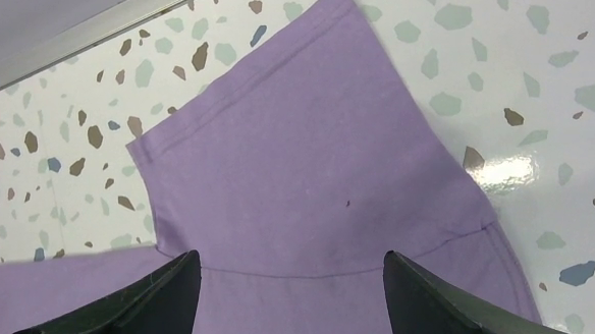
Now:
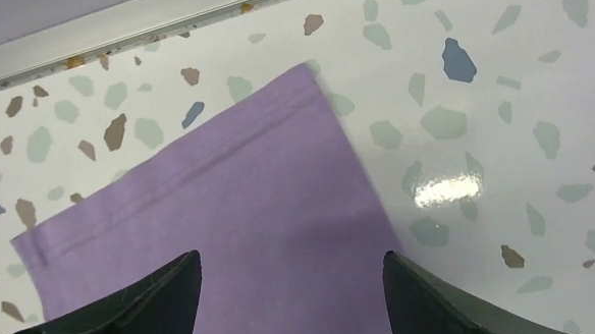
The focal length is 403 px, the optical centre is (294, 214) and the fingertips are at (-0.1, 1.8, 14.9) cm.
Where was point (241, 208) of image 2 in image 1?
[297, 102]
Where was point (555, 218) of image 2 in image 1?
[548, 81]
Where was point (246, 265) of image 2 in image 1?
[302, 145]
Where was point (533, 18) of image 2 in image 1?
out of view
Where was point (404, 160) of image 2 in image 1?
[423, 50]
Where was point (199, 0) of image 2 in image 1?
out of view
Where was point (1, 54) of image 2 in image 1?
[113, 14]
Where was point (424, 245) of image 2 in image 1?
[441, 115]
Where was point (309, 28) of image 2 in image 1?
out of view
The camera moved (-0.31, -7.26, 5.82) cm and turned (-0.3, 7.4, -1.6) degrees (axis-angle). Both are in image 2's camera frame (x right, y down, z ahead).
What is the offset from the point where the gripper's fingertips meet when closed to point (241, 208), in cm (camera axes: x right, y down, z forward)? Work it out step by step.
Same point in image 1: (297, 102)
Lens distortion: small
Without the rotation = (297, 102) rotated by (0.3, -7.4, 1.6) degrees = (248, 98)
Parallax in y = 98 − 208 = -110 px
Pixels from centre = 98 − 214 = -116 px
Depth = (focal length × move down − pixels from centre × move ahead) ÷ parallax = (403 × (-7.26) − (-116) × 5.82) ÷ (-110) = (-2925.78 − (-675.12)) ÷ (-110) = -2250.66 ÷ (-110) = 20.5 cm
Right of the camera = (x − centre x) × depth ÷ focal length = (241 − 294) × 20.5 ÷ 403 = -2.7 cm
Down from the camera = (y − centre y) × depth ÷ focal length = (208 − 214) × 20.5 ÷ 403 = -0.3 cm
From the fingertips = (right, down, depth) − fingertips = (-2.7, -0.3, 20.5) − (-0.1, 1.8, 14.9) = (-2.6, -2.1, 5.6) cm
Between the fingers? no
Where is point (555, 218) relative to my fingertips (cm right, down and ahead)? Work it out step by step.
Same point in image 1: (548, 81)
Lens distortion: small
Without the rotation = (548, 81) rotated by (0.3, -7.4, 1.6) degrees = (484, 94)
Parallax in y = 94 − 218 = -124 px
Pixels from centre = 94 − 214 = -120 px
Depth = (focal length × move down − pixels from centre × move ahead) ÷ parallax = (403 × (-7.26) − (-120) × 5.82) ÷ (-124) = (-2925.78 − (-698.4)) ÷ (-124) = -2227.38 ÷ (-124) = 18.0 cm
Right of the camera ≈ 11.9 cm
Down from the camera ≈ 0.2 cm
From the fingertips = (right, down, depth) − fingertips = (11.9, 0.2, 18.0) − (-0.1, 1.8, 14.9) = (12.0, -1.6, 3.1) cm
Between the fingers? no
